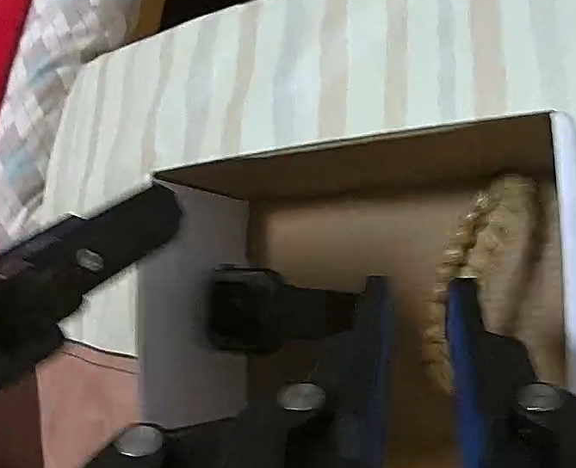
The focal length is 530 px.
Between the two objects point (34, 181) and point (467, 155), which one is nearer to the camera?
point (467, 155)

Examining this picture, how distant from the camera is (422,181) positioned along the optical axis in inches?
8.52

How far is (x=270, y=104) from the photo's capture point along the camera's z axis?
11.22 inches

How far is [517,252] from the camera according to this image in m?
0.20

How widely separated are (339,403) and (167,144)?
278 mm

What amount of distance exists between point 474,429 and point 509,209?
0.469 ft

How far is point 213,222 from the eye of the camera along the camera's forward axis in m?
0.26

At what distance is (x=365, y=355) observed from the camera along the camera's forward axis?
0.307 feet

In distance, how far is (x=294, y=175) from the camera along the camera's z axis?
0.718ft

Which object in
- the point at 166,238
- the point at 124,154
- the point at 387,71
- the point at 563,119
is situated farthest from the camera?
the point at 124,154

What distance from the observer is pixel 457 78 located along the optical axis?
0.728ft

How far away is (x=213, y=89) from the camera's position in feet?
1.04

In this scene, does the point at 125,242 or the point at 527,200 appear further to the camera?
the point at 527,200

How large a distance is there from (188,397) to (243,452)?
0.586 ft

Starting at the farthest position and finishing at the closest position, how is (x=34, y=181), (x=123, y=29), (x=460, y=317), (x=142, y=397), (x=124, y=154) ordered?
(x=123, y=29) → (x=34, y=181) → (x=124, y=154) → (x=142, y=397) → (x=460, y=317)

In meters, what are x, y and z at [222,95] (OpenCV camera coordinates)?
(-0.041, -0.081, 0.310)

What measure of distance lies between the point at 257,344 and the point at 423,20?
0.17 meters

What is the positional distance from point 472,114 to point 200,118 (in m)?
0.17

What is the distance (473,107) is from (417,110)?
0.089 feet

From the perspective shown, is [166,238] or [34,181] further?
[34,181]

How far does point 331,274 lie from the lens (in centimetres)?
25.0

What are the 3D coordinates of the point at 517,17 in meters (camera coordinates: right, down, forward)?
(0.100, -0.096, 0.206)

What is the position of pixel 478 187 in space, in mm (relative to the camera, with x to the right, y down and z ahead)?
(78, -18, 209)
